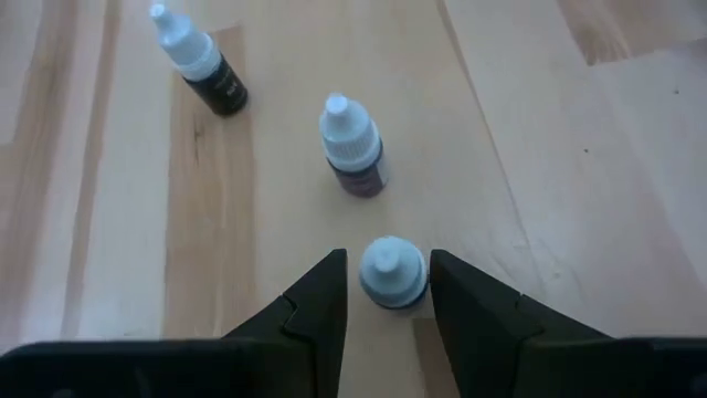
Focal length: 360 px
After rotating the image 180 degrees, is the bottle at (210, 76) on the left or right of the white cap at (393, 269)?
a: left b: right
b: right
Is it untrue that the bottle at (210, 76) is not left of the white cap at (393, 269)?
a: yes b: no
a: yes
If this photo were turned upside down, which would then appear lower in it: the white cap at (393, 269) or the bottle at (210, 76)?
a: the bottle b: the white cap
a: the bottle
